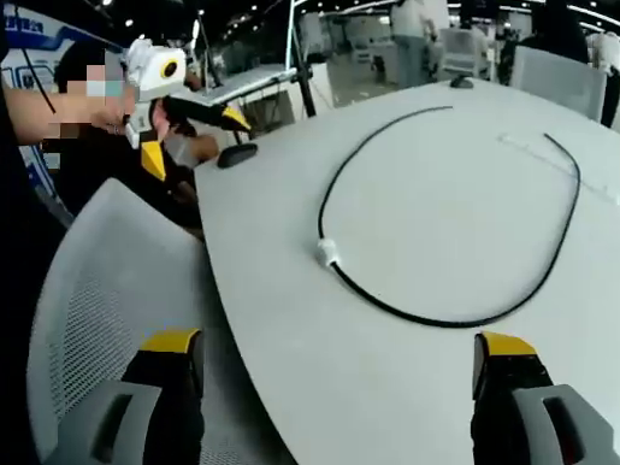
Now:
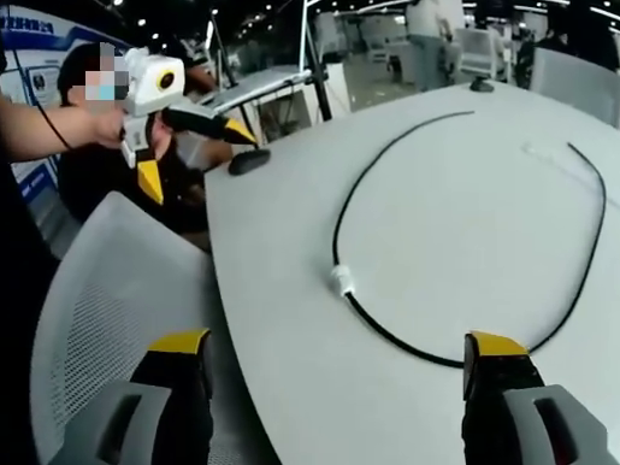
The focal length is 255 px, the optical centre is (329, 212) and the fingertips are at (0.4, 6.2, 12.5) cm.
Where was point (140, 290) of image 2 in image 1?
[136, 279]
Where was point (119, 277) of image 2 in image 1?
[116, 266]
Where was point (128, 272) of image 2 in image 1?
[124, 261]
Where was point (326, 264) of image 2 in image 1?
[312, 238]
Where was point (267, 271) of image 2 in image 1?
[259, 251]
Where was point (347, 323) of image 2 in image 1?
[334, 290]
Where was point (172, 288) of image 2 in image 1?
[168, 276]
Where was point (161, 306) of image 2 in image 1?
[159, 292]
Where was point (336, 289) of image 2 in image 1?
[321, 260]
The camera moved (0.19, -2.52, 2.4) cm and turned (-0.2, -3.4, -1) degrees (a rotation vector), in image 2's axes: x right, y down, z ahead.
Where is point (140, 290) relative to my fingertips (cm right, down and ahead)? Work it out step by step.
Match in image 1: (136, 279)
Lens distortion: too large to triangulate
Estimated depth ≈ 22.5 cm
Right of the camera ≈ -21.9 cm
Down from the camera ≈ 9.1 cm
From the fingertips = (right, down, depth) - fingertips = (-21.9, 9.1, 22.5) - (0.4, 6.2, 12.5) = (-22.3, 2.9, 10.0) cm
If I closed now, would that point be between the fingertips? no
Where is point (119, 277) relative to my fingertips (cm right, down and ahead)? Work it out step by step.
Match in image 1: (116, 266)
Lens distortion: too large to triangulate
Estimated depth ≈ 20.9 cm
Right of the camera ≈ -23.7 cm
Down from the camera ≈ 7.4 cm
From the fingertips = (right, down, depth) - fingertips = (-23.7, 7.4, 20.9) - (0.4, 6.2, 12.5) = (-24.1, 1.2, 8.4) cm
If I closed now, would that point be between the fingertips? no
